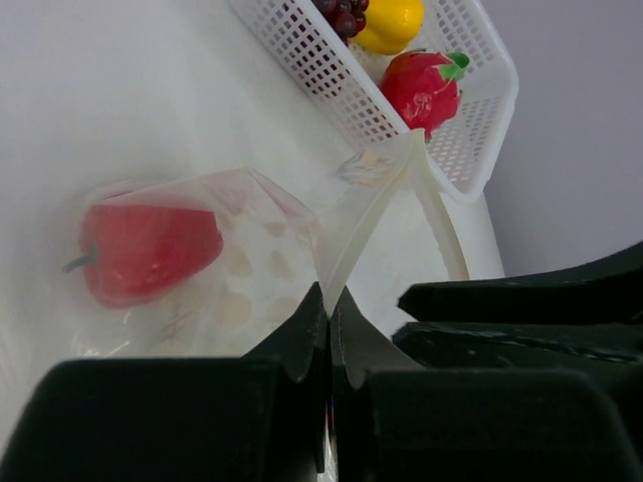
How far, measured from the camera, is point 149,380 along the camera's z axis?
0.033 metres

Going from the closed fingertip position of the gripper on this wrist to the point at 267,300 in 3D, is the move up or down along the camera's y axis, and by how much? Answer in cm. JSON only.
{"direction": "down", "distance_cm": 3.3}

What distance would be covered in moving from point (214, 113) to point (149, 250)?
152 millimetres

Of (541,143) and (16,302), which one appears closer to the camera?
(16,302)

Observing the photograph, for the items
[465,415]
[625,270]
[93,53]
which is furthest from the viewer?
[93,53]

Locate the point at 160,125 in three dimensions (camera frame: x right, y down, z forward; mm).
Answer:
(-139, -98, 326)

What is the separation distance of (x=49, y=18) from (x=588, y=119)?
61.2cm

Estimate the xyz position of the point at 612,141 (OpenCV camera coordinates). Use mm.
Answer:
(380, -134, 516)

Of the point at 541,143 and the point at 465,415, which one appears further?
the point at 541,143

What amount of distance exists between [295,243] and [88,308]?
17.9 centimetres

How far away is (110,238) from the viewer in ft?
0.877

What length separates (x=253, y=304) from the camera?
0.339 m

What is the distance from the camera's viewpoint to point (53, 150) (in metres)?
0.277

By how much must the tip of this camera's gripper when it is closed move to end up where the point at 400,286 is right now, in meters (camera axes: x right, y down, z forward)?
(0.086, 0.034, 0.316)

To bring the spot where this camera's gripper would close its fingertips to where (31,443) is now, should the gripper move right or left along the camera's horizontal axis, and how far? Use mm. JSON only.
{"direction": "left", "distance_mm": 24}

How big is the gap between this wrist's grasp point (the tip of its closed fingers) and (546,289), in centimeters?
9.0

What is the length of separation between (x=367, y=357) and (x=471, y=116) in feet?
1.645

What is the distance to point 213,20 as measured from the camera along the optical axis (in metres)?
0.371

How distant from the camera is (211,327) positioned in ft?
1.035

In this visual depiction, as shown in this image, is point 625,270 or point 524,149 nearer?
point 625,270

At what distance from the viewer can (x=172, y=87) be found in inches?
13.28

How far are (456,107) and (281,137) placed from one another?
0.658ft

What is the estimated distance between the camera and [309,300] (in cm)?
12.4

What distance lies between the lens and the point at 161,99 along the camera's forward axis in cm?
33.0

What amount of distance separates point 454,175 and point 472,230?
0.171m

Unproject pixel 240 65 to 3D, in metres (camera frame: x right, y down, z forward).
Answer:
(-0.084, -0.172, 0.382)

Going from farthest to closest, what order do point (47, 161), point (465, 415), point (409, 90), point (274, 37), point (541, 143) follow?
point (541, 143)
point (409, 90)
point (274, 37)
point (47, 161)
point (465, 415)
